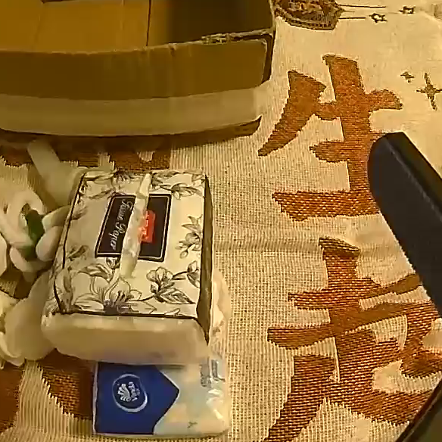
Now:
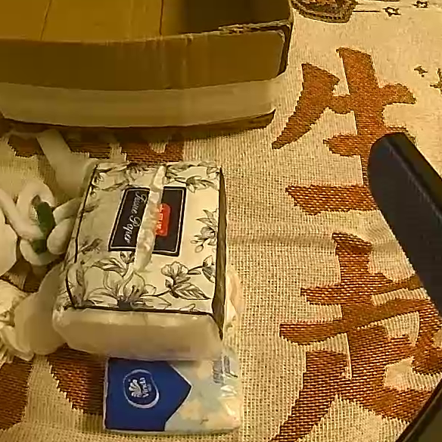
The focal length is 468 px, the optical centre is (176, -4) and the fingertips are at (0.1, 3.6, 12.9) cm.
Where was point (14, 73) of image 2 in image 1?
[4, 84]
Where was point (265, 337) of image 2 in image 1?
[253, 341]
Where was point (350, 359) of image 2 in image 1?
[337, 362]
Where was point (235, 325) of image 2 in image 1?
[223, 329]
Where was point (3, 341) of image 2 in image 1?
out of view
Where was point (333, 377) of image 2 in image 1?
[321, 380]
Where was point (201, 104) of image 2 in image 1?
[187, 113]
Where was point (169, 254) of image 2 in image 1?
[154, 260]
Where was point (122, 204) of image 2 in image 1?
[108, 212]
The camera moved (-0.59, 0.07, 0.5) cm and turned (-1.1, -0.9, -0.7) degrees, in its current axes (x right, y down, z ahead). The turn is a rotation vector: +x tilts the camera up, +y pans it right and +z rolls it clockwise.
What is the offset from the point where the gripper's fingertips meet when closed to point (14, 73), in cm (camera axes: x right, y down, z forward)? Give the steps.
Match in image 1: (4, 84)
Lens distortion: too large to triangulate
Depth by eye ≈ 30.0 cm
Right of the camera ≈ -10.9 cm
Down from the camera ≈ 5.2 cm
From the fingertips = (right, down, depth) - fingertips = (-10.9, 5.2, 30.0) - (0.1, 3.6, 12.9) = (-11.0, 1.6, 17.1) cm
Between the fingers? no
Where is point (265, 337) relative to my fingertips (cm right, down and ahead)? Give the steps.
Match in image 1: (253, 341)
Lens distortion: too large to triangulate
Depth by eye ≈ 22.3 cm
Right of the camera ≈ 5.4 cm
Down from the camera ≈ 20.6 cm
From the fingertips = (right, down, depth) - fingertips = (5.4, 20.6, 22.3) - (0.1, 3.6, 12.9) = (5.3, 17.0, 9.4) cm
Between the fingers? no
